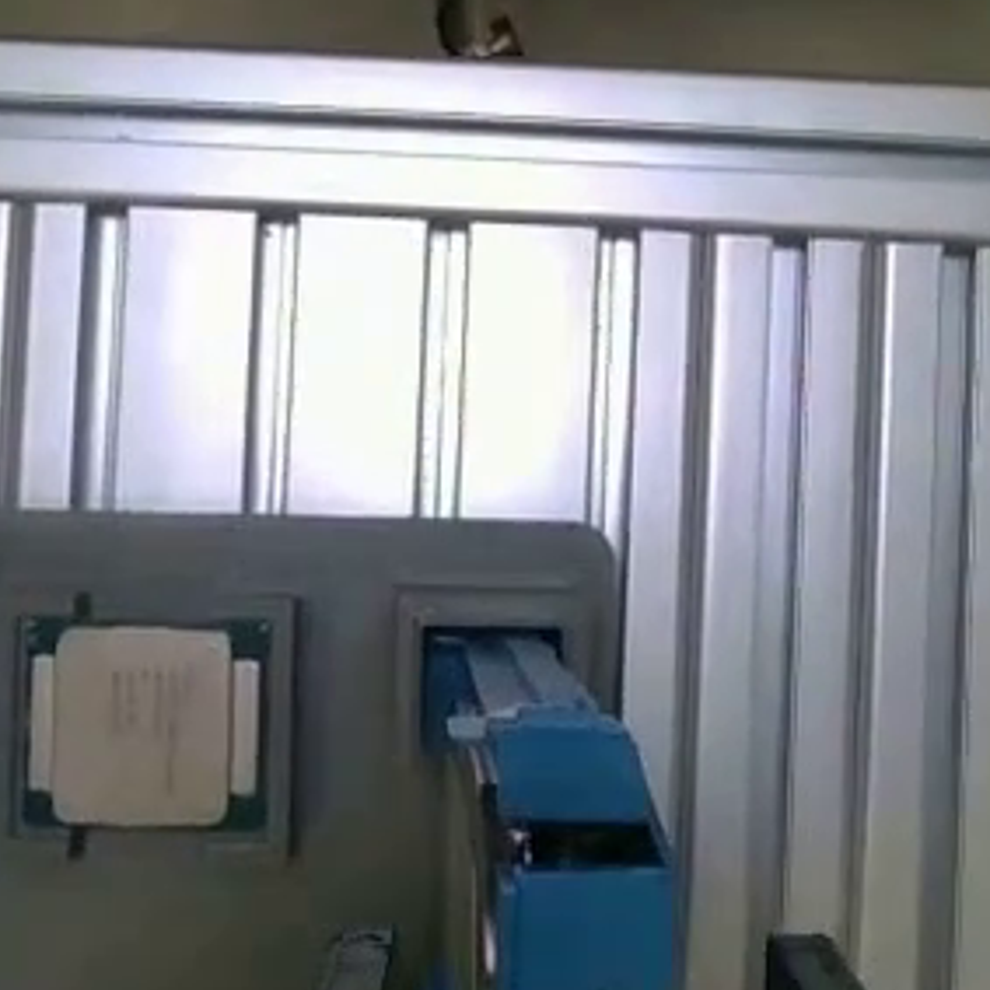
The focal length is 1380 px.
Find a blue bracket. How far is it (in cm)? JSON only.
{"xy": [582, 855], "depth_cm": 15.7}
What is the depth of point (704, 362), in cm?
32.1
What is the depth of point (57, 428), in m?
0.32
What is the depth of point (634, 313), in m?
0.32
